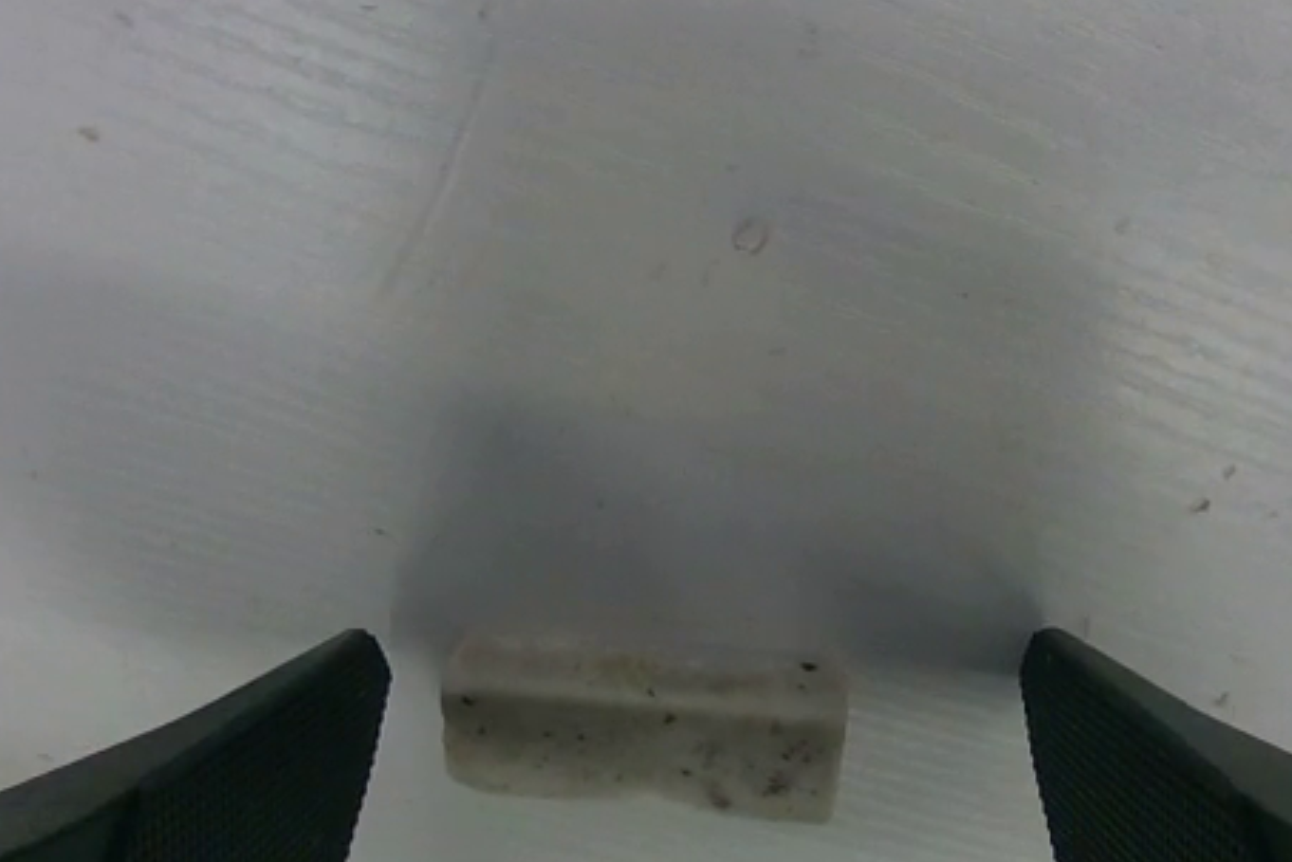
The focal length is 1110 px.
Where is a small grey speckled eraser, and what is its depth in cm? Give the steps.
Position in the image: (647, 721)
Opposite edges: (443, 707), (843, 743)
Apparent size = √((843 − 443)² + (743 − 707)²) = 402 px
True size ≈ 5.4 cm
Distance from the camera = focal length × true size / apparent size = 1110 × 5.4 / 402 = 14.9 cm
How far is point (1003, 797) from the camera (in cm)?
16.4
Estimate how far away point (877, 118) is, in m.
0.116
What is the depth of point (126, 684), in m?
0.162
